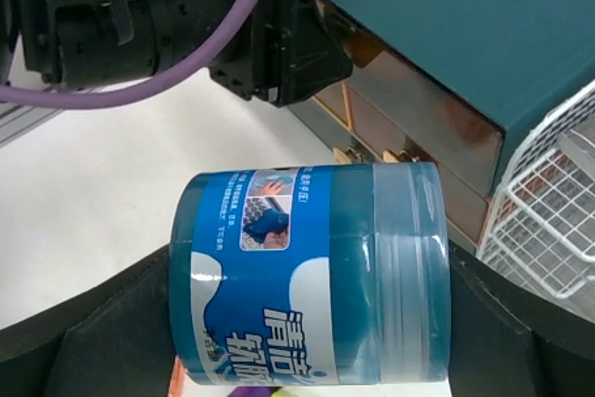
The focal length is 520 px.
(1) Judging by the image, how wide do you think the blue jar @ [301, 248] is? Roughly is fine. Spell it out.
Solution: seven centimetres
